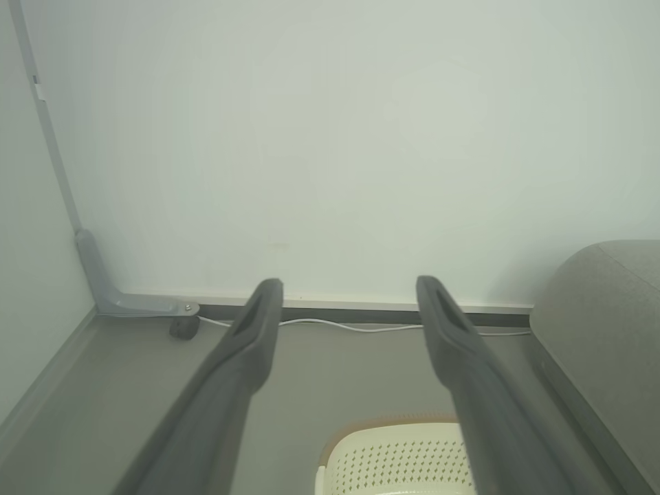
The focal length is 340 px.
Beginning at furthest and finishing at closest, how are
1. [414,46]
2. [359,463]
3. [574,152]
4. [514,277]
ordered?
[514,277] → [574,152] → [414,46] → [359,463]

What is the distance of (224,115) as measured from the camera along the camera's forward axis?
0.609 meters

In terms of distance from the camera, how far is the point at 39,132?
1.865ft

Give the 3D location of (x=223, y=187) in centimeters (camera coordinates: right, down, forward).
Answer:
(-20.4, -11.7, 67.6)

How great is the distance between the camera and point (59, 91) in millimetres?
578

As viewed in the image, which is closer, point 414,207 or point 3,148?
point 3,148

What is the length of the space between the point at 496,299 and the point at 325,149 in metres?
0.581

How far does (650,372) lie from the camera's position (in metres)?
0.432

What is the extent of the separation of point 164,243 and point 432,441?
2.093 ft

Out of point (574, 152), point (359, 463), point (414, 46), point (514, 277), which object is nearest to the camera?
point (359, 463)

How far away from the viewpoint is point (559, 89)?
1.914ft

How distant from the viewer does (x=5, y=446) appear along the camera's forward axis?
519mm

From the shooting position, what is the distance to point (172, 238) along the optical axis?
73.2 cm

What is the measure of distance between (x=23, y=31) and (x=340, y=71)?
48.3 cm

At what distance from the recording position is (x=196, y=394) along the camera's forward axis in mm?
70

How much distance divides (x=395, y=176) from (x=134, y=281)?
2.044ft

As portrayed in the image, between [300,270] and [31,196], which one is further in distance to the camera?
[300,270]

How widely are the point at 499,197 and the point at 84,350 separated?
938mm

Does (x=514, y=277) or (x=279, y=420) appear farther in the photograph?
(x=514, y=277)

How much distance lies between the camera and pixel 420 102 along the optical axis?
0.599 meters

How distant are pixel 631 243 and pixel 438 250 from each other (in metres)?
0.369

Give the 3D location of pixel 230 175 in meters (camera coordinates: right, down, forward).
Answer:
(-0.187, -0.137, 0.665)

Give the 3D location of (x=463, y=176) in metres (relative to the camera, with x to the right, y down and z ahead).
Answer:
(0.271, -0.145, 0.671)
